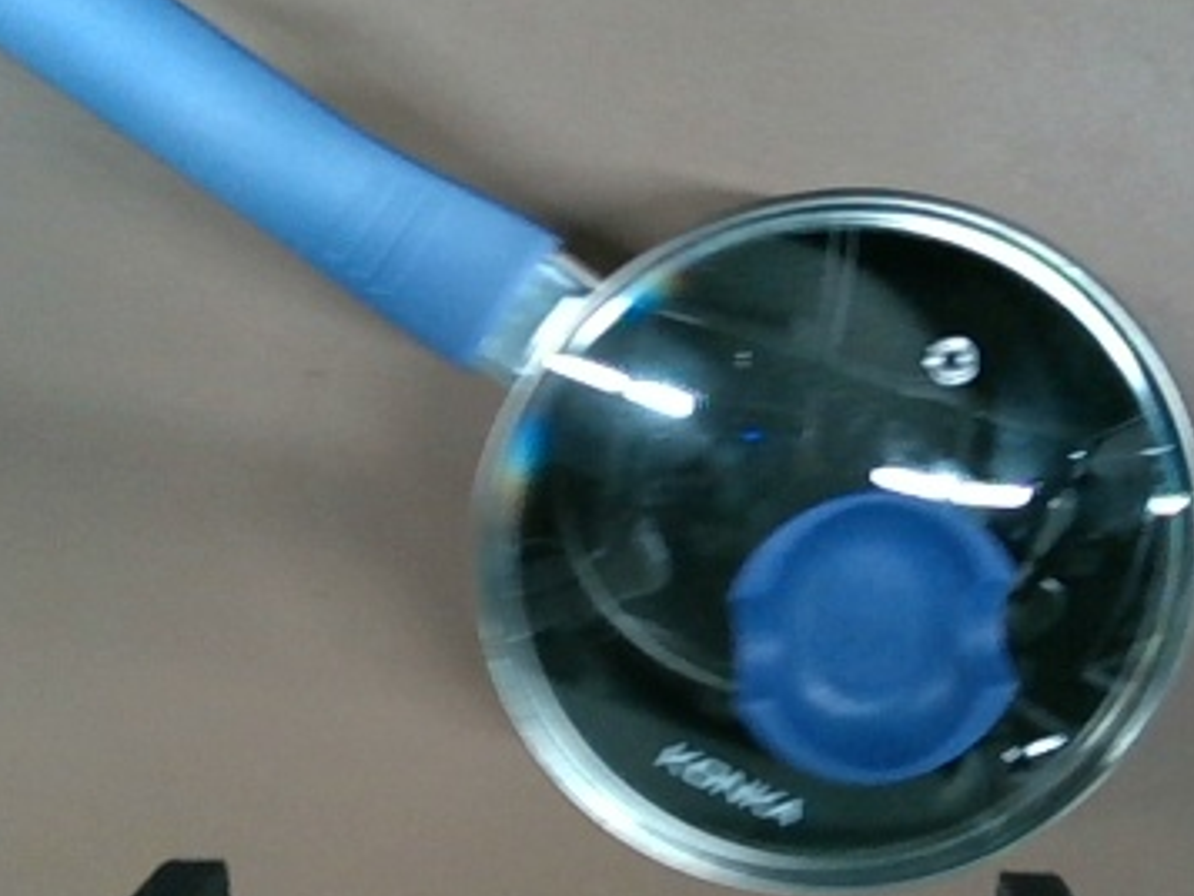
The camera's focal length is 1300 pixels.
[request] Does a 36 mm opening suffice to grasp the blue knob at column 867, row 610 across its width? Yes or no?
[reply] No.
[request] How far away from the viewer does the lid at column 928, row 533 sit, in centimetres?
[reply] 25.4 cm.
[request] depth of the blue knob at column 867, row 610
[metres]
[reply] 0.255 m.
